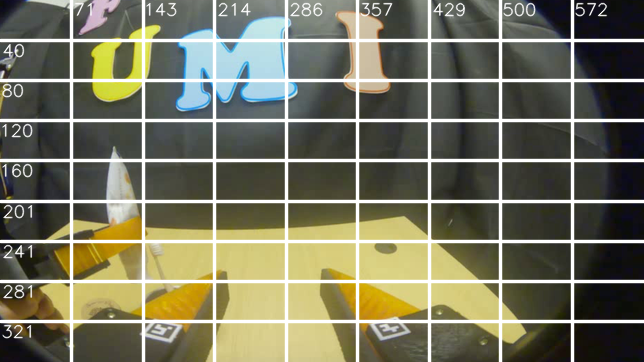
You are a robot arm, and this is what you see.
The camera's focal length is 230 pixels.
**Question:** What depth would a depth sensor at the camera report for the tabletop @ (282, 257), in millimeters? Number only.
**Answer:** 411

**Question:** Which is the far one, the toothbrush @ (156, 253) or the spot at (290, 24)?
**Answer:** spot at (290, 24)

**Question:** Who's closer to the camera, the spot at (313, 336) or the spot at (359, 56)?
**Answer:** spot at (313, 336)

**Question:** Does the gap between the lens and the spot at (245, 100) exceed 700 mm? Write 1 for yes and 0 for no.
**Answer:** 0

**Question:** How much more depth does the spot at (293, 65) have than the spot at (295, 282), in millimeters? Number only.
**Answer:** 158

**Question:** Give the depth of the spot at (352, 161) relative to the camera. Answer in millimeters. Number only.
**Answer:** 610

